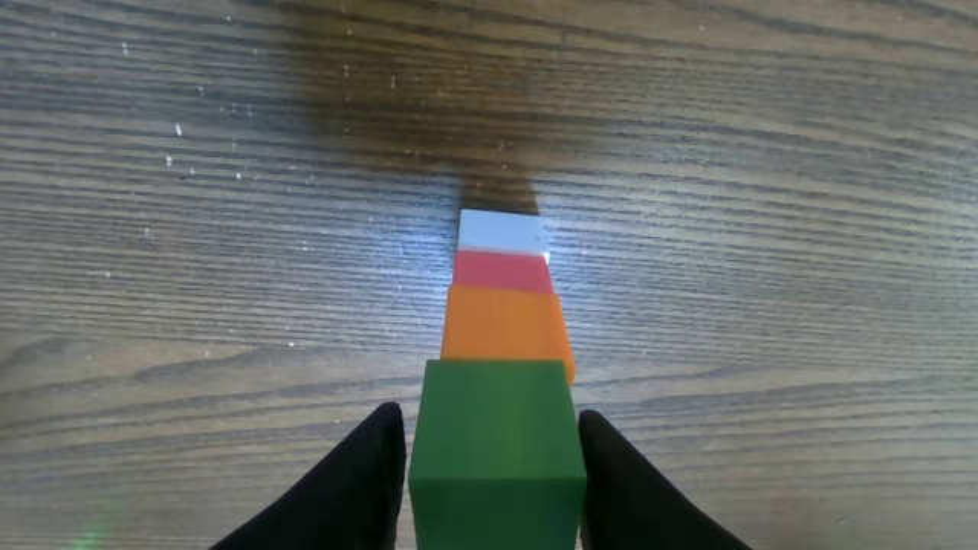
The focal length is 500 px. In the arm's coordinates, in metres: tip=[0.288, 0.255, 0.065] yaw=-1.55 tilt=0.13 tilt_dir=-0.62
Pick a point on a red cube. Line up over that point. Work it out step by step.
Red cube: at (501, 271)
Spot straight below the gripper: (491, 428)
Gap right in the picture: about 0.003 m
Gap up in the picture: about 0.012 m
Picture right, in the arm's axes = (cos(yaw), sin(yaw)) = (cos(-1.55), sin(-1.55)) = (0.021, -1.000)
Picture up, in the arm's axes = (-sin(yaw), cos(yaw)) = (1.000, 0.021)
Move = gap right * picture right + gap up * picture up = 0.003 * (0.021, -1.000) + 0.012 * (1.000, 0.021) = (0.012, -0.003) m
Goal = tip + move = (0.288, 0.255) + (0.012, -0.003) = (0.300, 0.252) m
Length of the move = sqrt(0.012^2 + (-0.003)^2) = 0.012 m
Already lined up (within 0.02 m)? 0.012 < 0.02, so yes
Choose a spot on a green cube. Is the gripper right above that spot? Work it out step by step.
Green cube: at (497, 468)
Spot straight below the gripper: (491, 428)
Gap right in the picture: about 0.001 m
Gap up in the picture: about 0.012 m, after correcting for the viewing angle (in raw pixels, the point is below the landing spot)
Picture right, in the arm's axes = (cos(yaw), sin(yaw)) = (cos(-1.55), sin(-1.55)) = (0.021, -1.000)
Picture up, in the arm's axes = (-sin(yaw), cos(yaw)) = (1.000, 0.021)
Move = gap right * picture right + gap up * picture up = 0.001 * (0.021, -1.000) + 0.012 * (1.000, 0.021) = (0.012, -0.001) m
Goal = tip + move = (0.288, 0.255) + (0.012, -0.001) = (0.300, 0.254) m
Length of the move = sqrt(0.012^2 + (-0.001)^2) = 0.012 m
Lined up (within 0.02 m)? 0.012 < 0.02, so yes
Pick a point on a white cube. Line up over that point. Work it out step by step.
White cube: at (501, 232)
Spot straight below the gripper: (491, 428)
Gap right in the picture: about 0.004 m
Gap up in the picture: about 0.012 m
Picture right, in the arm's axes = (cos(yaw), sin(yaw)) = (cos(-1.55), sin(-1.55)) = (0.021, -1.000)
Picture up, in the arm's axes = (-sin(yaw), cos(yaw)) = (1.000, 0.021)
Move = gap right * picture right + gap up * picture up = 0.004 * (0.021, -1.000) + 0.012 * (1.000, 0.021) = (0.012, -0.004) m
Goal = tip + move = (0.288, 0.255) + (0.012, -0.004) = (0.300, 0.251) m
Length of the move = sqrt(0.012^2 + (-0.004)^2) = 0.013 m
Already lined up (within 0.02 m)? 0.013 < 0.02, so yes
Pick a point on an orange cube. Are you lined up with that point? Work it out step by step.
Orange cube: at (506, 329)
Spot straight below the gripper: (491, 428)
Gap right in the picture: about 0.003 m
Gap up in the picture: about 0.013 m
Picture right, in the arm's axes = (cos(yaw), sin(yaw)) = (cos(-1.55), sin(-1.55)) = (0.021, -1.000)
Picture up, in the arm's axes = (-sin(yaw), cos(yaw)) = (1.000, 0.021)
Move = gap right * picture right + gap up * picture up = 0.003 * (0.021, -1.000) + 0.013 * (1.000, 0.021) = (0.013, -0.003) m
Goal = tip + move = (0.288, 0.255) + (0.013, -0.003) = (0.301, 0.252) m
Length of the move = sqrt(0.013^2 + (-0.003)^2) = 0.013 m
Lined up (within 0.02 m)? 0.013 < 0.02, so yes
